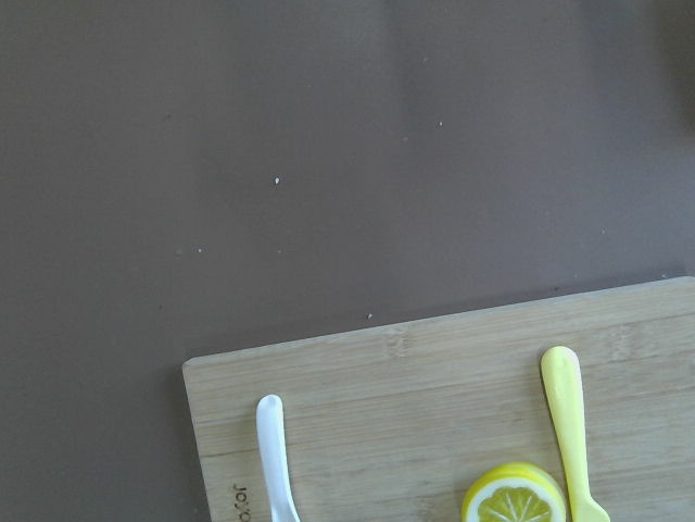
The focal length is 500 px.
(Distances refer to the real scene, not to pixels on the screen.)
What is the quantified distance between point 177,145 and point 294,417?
19.8 cm

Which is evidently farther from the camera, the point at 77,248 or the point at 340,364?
the point at 77,248

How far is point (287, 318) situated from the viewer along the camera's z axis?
0.340 metres

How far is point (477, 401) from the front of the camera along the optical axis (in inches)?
12.28

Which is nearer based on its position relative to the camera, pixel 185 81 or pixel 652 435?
pixel 652 435

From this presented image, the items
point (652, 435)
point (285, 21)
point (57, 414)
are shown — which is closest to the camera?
point (652, 435)

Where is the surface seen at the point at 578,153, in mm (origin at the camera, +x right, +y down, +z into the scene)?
(145, -66, 316)

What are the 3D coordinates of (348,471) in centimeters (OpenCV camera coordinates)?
(-0.1, 13.6, 32.2)

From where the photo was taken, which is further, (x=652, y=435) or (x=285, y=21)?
(x=285, y=21)

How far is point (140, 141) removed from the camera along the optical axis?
34.5 cm

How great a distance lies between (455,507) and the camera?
0.316 meters

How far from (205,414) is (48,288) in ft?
0.481

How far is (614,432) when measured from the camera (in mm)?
304

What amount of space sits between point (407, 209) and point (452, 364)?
0.103 m

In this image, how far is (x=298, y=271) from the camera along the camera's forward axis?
338mm

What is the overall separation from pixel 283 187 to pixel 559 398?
0.217 meters

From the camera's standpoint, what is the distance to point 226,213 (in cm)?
34.1

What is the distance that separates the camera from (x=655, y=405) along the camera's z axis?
11.86 inches

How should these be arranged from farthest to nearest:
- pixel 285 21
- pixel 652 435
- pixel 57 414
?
pixel 57 414 > pixel 285 21 > pixel 652 435

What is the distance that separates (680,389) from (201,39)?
37.6cm

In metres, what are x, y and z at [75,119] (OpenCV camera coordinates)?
(-0.190, -0.098, 0.349)

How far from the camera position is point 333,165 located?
0.332 meters

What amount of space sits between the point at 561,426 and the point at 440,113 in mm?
207
